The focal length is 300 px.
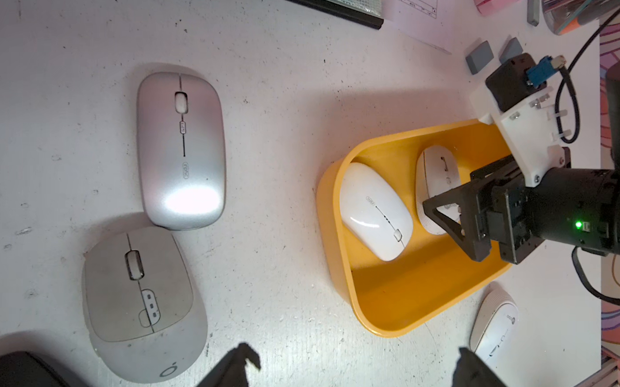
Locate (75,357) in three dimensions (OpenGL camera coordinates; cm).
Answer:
(-16.0, -10.7, -22.8)

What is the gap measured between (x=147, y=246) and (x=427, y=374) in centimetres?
33.2

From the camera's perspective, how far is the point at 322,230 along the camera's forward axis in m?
0.281

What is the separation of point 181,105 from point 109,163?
6.4 cm

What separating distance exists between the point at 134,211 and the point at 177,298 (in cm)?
7.1

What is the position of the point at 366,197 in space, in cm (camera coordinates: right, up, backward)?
(5.7, -0.4, -28.2)

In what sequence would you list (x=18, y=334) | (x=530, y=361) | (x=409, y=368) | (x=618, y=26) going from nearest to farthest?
(x=18, y=334) < (x=409, y=368) < (x=530, y=361) < (x=618, y=26)

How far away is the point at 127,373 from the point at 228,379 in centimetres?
17.2

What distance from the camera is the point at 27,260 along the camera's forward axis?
0.721ft

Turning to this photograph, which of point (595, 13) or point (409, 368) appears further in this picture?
point (595, 13)

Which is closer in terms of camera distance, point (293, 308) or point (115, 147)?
point (115, 147)

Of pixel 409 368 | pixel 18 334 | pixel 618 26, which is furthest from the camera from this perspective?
pixel 618 26

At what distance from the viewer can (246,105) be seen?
272mm

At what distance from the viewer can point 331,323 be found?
0.976 feet

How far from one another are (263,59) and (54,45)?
141 millimetres

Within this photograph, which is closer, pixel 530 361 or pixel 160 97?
pixel 160 97

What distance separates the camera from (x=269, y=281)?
276 mm

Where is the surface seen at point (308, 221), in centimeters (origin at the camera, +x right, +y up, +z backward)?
(0.1, -2.6, -29.0)

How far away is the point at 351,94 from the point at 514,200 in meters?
0.183

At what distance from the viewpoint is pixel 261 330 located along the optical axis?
273 millimetres

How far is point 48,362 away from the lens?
0.707ft

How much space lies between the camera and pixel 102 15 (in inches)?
9.32

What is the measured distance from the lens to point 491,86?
22.5 cm
